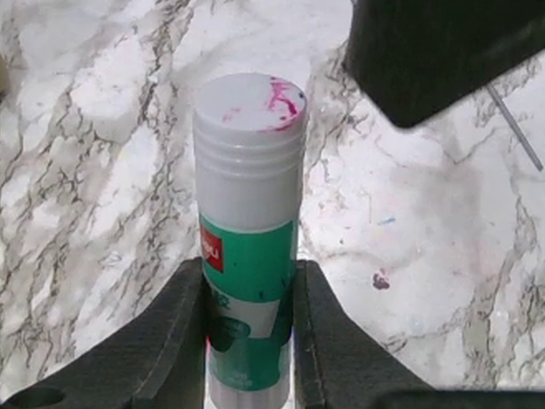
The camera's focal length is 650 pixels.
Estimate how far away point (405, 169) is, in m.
0.37
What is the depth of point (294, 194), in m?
0.12
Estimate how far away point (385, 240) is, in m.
0.35
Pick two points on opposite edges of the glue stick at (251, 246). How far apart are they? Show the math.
True span ~ 1.7 cm
Opposite edges: (202, 246), (295, 246)
Span in pixels = 295 - 202 = 93 px
